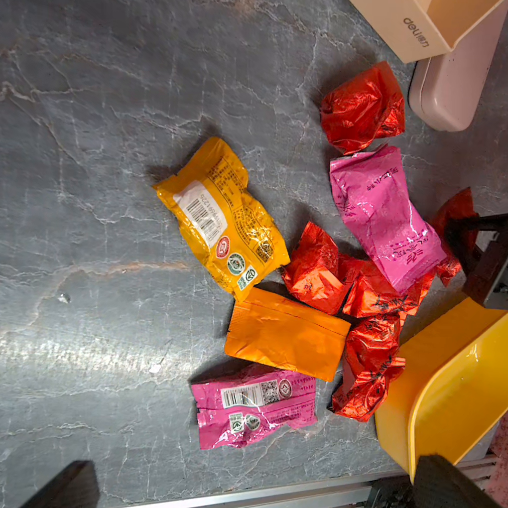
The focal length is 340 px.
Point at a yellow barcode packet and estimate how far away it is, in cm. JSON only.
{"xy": [228, 231], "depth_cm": 22.7}
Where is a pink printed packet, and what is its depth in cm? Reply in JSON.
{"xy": [398, 239], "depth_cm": 27.8}
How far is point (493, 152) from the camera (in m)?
0.408
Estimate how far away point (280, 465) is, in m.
0.353
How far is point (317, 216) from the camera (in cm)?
29.6
